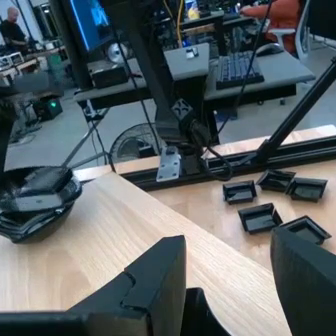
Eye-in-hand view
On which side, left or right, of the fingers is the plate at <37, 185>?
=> Left.
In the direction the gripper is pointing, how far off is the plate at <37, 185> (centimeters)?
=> ~24.0 cm.
